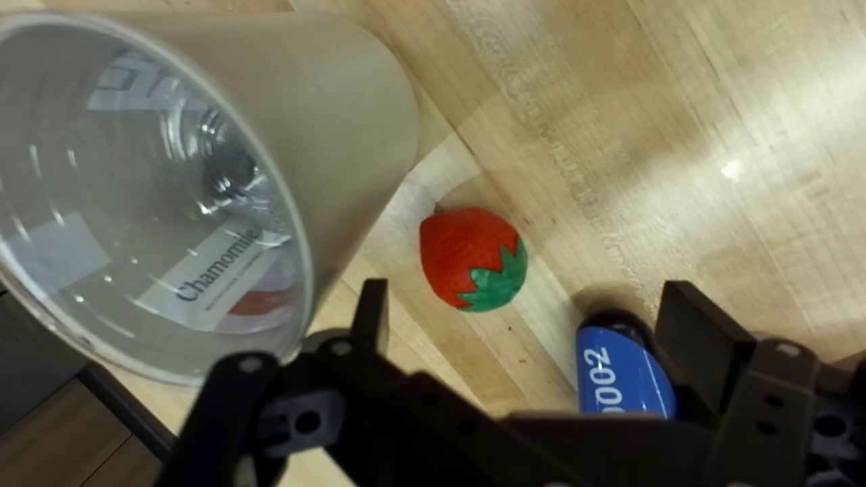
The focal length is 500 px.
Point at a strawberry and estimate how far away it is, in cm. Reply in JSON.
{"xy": [466, 251], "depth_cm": 19.8}
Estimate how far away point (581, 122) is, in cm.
19.7
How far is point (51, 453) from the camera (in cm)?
201.3
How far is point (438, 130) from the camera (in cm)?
21.5
